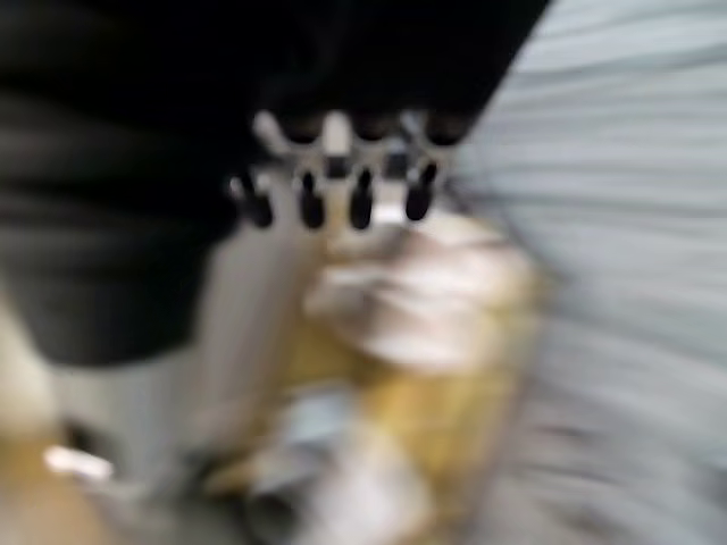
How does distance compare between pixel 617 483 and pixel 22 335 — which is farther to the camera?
pixel 617 483

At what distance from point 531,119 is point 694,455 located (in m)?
0.76

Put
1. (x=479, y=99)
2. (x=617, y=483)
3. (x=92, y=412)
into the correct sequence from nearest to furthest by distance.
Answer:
(x=479, y=99)
(x=92, y=412)
(x=617, y=483)

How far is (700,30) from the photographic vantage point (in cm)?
62.8

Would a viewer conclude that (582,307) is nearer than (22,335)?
No

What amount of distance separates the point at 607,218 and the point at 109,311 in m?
0.87

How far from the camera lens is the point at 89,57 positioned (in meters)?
0.06

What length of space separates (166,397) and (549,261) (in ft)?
2.60

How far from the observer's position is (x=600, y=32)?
0.74 m

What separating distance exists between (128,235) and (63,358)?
45mm

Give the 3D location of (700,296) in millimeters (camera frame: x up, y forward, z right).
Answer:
(-10, 586, 574)

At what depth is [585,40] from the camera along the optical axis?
76.1cm

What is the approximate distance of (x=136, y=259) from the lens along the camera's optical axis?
3.79 inches

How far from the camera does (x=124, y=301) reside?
0.335 feet

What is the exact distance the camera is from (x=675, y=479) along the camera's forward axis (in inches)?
20.92

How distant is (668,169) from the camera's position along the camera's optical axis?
683 millimetres

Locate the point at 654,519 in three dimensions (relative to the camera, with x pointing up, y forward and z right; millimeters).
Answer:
(-340, 529, 454)

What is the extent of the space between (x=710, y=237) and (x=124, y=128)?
2.778ft

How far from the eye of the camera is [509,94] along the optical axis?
90.9 cm

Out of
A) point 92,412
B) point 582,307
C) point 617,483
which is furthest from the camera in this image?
point 582,307

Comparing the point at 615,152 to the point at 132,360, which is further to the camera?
the point at 615,152

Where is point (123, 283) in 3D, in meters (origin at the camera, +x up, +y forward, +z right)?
(0.002, 0.098, -0.062)

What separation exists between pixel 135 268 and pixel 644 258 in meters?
0.82
